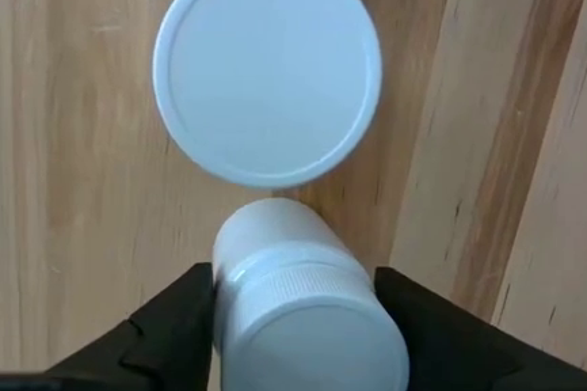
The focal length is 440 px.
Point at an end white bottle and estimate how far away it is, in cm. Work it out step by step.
Position in the image: (305, 340)
Edges: (214, 326), (397, 326)
Apparent span = 397 − 214 = 183 px
Actual span ≈ 3.5 cm
Distance = focal length × actual span ÷ apparent span = 440 × 3.5 ÷ 183 = 8.4 cm
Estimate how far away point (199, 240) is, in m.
0.145
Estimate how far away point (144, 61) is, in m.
0.130
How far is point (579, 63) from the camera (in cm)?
14.1
